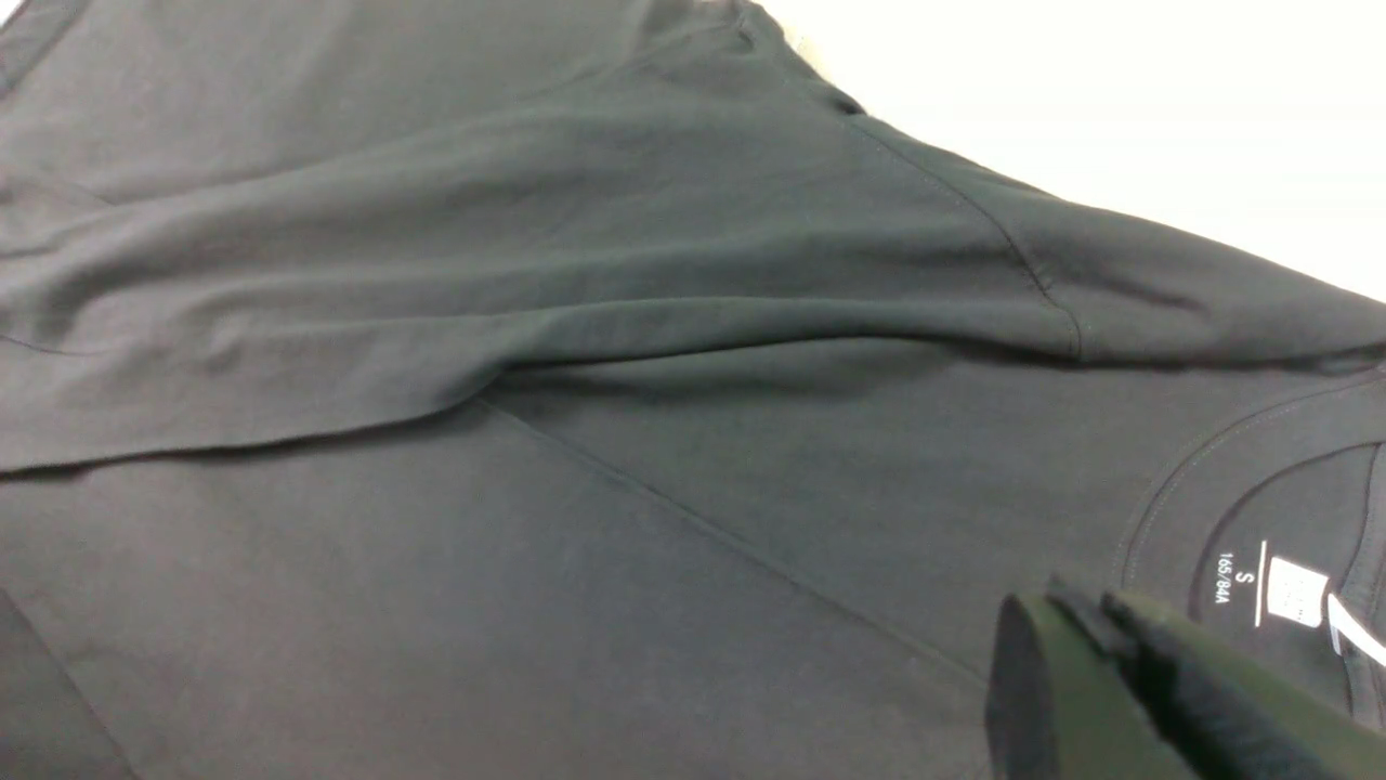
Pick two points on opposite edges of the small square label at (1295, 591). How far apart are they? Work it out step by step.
Actual size: about 1.8 cm
Edges: (1287, 618), (1304, 568)
Size in pixels = sqrt((1304 - 1287)^2 + (618 - 568)^2) = 53 px
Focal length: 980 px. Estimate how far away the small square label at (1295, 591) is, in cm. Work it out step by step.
Depth = focal length * actual size / size in pixels = 980 * 1.8 / 53 = 33.3 cm
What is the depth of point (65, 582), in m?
0.36
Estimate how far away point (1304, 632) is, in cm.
32.1
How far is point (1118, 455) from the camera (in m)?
0.36
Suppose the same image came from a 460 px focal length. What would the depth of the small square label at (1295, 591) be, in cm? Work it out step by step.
Depth = focal length * actual size / size in pixels = 460 * 1.8 / 53 = 15.6 cm
